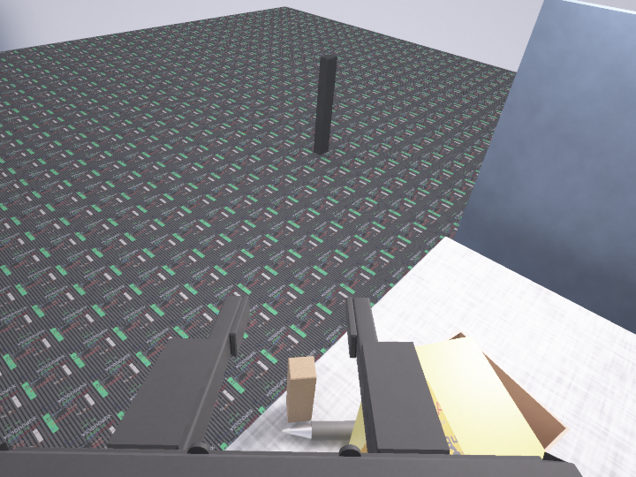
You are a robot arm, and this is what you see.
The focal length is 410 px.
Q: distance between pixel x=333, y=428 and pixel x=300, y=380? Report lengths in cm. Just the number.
7.4
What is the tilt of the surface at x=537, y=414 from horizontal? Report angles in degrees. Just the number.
90
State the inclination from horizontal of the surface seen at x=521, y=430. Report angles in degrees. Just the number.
0
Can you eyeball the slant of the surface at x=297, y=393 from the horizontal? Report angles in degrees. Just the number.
90
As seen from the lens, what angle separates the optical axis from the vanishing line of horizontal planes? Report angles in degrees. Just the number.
40
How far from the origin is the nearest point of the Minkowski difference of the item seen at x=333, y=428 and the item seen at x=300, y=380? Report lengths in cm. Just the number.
0.5
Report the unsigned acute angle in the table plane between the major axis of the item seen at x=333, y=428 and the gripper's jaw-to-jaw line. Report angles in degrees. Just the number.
3
